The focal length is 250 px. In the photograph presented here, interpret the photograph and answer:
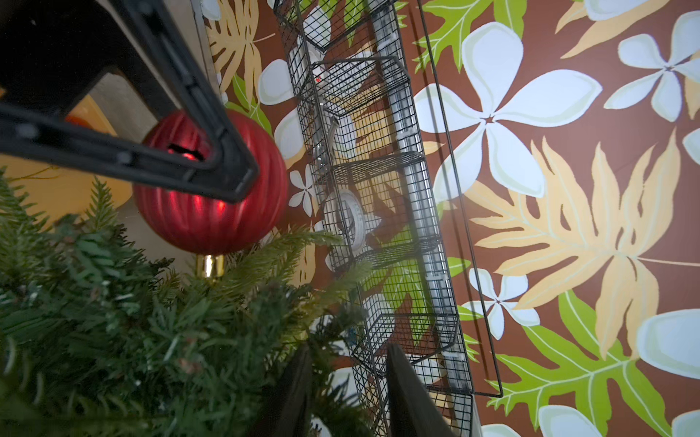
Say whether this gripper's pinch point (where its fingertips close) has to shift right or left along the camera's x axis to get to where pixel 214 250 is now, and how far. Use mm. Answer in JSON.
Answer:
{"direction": "left", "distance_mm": 53}

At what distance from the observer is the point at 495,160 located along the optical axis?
34.6 cm

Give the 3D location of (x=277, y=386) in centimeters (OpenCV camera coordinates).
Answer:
(-2.1, 4.6, 7.2)

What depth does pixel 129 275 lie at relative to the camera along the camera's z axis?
0.332 feet

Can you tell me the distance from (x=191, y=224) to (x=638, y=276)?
456mm

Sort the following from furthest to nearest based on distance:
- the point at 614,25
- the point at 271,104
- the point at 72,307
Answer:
the point at 271,104 → the point at 614,25 → the point at 72,307

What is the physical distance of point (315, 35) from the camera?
0.448 metres

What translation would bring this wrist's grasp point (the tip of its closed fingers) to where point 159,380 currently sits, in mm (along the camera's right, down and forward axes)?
(-84, 16, 13)

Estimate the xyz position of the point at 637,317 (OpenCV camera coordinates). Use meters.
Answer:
(0.350, 0.113, 0.297)

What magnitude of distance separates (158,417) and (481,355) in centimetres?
42.1

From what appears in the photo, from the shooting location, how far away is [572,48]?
0.297 meters

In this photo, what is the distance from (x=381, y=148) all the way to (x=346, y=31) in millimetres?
195

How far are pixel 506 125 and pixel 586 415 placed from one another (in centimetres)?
38.4

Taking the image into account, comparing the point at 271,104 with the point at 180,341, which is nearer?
the point at 180,341

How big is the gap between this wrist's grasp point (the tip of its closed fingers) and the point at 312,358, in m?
0.018

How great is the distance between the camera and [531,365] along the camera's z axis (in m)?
0.355

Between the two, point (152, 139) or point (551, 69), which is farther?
point (551, 69)

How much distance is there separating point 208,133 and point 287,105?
0.477 m

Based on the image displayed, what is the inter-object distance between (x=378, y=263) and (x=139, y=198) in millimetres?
391

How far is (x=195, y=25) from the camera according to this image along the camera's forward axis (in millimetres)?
539

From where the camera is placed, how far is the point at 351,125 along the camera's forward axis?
0.438 m

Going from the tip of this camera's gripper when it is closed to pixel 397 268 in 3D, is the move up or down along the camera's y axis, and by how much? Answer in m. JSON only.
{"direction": "down", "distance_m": 0.033}

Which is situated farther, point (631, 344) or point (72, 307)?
point (631, 344)

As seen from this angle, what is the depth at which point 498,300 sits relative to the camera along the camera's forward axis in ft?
1.196

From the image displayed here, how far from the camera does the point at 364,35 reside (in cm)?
40.7

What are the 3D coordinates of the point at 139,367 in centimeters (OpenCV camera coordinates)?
(-8.6, 5.8, 10.1)

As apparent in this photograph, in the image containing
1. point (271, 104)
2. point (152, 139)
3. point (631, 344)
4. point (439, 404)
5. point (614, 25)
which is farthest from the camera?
point (271, 104)
